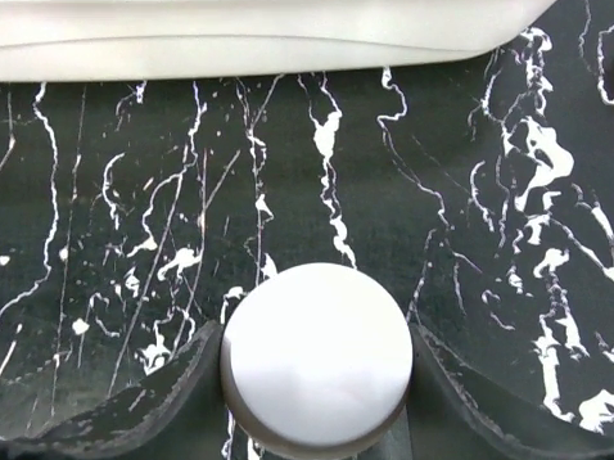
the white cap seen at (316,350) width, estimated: 4.7 cm
